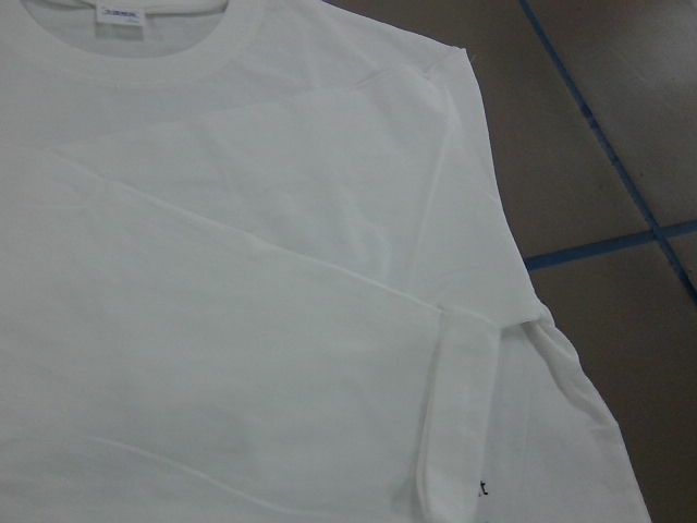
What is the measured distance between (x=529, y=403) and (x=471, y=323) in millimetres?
61

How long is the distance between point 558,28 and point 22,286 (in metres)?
0.519

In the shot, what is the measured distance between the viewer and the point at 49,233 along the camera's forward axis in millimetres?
274

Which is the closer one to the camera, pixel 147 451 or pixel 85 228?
pixel 147 451

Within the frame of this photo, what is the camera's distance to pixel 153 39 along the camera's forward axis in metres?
0.352

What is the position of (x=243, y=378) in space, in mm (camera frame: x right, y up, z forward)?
(-57, -62, 274)

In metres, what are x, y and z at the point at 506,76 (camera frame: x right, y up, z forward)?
(0.141, 0.168, 0.453)

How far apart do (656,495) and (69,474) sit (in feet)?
1.114

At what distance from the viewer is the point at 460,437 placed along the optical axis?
0.295 meters

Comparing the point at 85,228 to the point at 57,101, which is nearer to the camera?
the point at 85,228

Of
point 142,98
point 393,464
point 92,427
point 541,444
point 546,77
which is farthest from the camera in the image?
point 546,77

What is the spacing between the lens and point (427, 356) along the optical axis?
0.312 metres

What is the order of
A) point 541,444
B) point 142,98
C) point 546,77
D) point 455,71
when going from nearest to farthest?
point 541,444 < point 142,98 < point 455,71 < point 546,77

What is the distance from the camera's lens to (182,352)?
269mm

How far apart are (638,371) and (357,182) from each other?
239mm

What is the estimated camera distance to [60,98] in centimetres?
31.2

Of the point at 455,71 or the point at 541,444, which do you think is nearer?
the point at 541,444

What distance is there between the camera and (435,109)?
408mm

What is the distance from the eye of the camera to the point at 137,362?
0.259m

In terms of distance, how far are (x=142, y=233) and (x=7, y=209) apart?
0.230 feet

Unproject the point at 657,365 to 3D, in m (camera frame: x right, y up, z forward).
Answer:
(0.223, -0.073, 0.365)

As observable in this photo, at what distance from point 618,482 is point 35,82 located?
439 millimetres

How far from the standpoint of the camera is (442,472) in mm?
281
